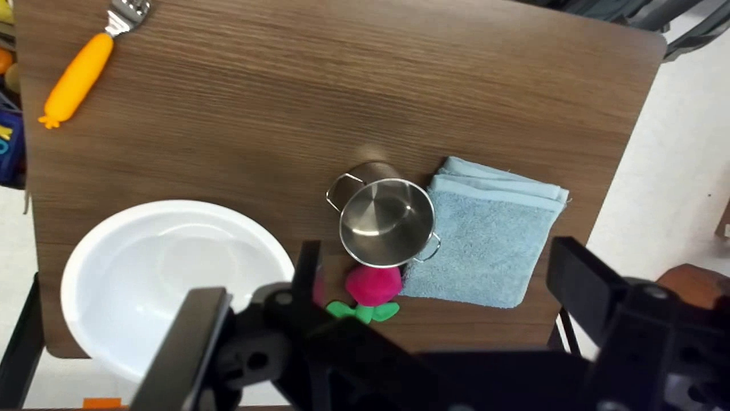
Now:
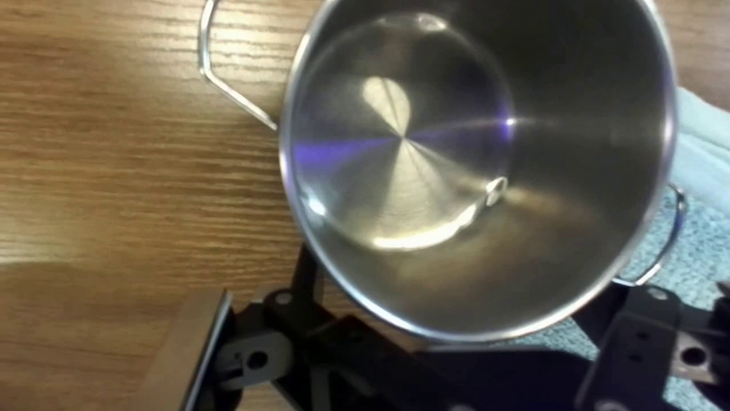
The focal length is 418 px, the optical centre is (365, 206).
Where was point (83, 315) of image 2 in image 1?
[282, 185]
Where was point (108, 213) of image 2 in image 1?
[298, 147]
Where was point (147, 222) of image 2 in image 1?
[313, 152]
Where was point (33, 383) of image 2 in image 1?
[259, 208]
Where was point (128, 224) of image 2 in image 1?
[305, 151]
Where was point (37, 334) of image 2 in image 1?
[264, 190]
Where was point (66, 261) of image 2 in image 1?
[279, 163]
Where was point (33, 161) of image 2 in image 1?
[271, 123]
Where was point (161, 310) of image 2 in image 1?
[313, 185]
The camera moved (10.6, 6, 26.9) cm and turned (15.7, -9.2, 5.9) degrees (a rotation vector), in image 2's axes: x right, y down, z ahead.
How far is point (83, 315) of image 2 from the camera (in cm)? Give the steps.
In image 1: (282, 185)
Lens distortion: small
With the camera's turn undone = (282, 185) rotated by (-15.7, 9.2, -5.9) degrees = (353, 306)
Disparity in x = 353 − 83 = 270 px
Pixels from centre = 353 − 365 = -12 px
Depth = (focal length × move right − pixels from centre × move ahead) / disparity = (418 × 10.6 − (-12) × 26.9) / 270 = (4430.8 − (-322.8)) / 270 = 4753.6 / 270 = 17.6 cm
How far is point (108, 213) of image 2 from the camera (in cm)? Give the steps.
In image 1: (298, 147)
Lens distortion: small
With the camera's turn undone = (298, 147) rotated by (-15.7, 9.2, -5.9) degrees = (366, 266)
Disparity in x = 366 − 108 = 258 px
Pixels from centre = 366 − 365 = 1 px
Depth = (focal length × move right − pixels from centre × move ahead) / disparity = (418 × 10.6 − 1 × 26.9) / 258 = (4430.8 − 26.9) / 258 = 4403.9 / 258 = 17.1 cm
